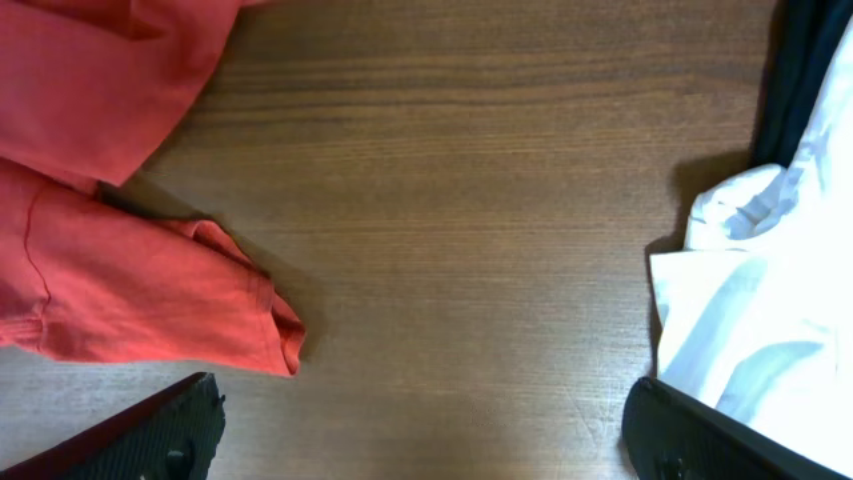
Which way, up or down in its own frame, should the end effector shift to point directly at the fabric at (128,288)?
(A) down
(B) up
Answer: A
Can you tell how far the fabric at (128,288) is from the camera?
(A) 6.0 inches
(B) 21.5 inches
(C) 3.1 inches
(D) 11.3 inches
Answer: D
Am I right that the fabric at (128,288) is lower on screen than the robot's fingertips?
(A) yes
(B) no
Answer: B
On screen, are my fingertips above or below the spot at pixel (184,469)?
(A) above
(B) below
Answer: A
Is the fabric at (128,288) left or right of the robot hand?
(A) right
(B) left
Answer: B
